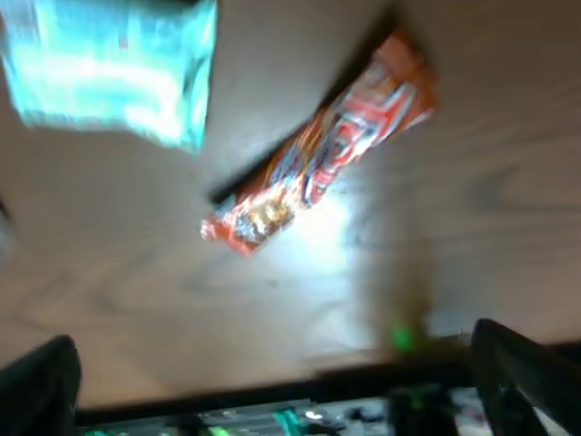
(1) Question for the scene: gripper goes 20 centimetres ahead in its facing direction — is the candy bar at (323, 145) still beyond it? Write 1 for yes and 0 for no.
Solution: 0
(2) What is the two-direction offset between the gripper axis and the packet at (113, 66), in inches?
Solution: left: 3.2, up: 2.3
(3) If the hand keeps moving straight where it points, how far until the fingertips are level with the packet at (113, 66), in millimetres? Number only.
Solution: 148
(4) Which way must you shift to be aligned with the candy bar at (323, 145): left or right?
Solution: right
